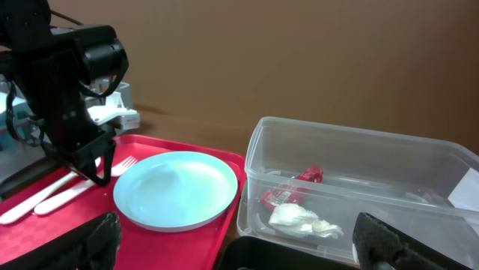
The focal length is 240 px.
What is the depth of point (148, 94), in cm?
68.2
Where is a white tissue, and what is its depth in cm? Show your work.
Location: (293, 220)
Endpoints: (274, 210), (328, 236)
Apparent span = √((328 − 274)² + (236 − 210)²) = 60 px
Physical span ≈ 7.0 cm
Depth = focal length × physical span / apparent span = 240 × 7.0 / 60 = 28.0 cm
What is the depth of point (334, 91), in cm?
55.7
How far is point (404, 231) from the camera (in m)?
0.261
